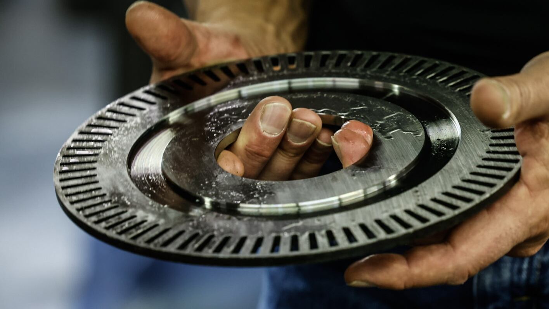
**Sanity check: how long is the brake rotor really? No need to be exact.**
Roughly 0.23 m.

